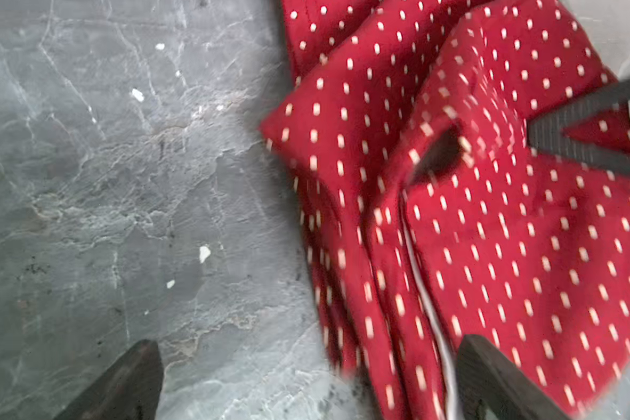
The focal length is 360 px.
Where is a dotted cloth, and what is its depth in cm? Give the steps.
Position in the image: (398, 44)
Edges: (304, 232), (612, 76)
Size in pixels = √((612 − 304)² + (232 − 76)²) = 345 px
Actual size ≈ 17.4 cm
Distance from the camera = focal length × actual size ÷ size in pixels = 360 × 17.4 ÷ 345 = 18.2 cm
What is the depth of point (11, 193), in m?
0.122
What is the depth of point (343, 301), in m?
0.162
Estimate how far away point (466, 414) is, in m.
0.090
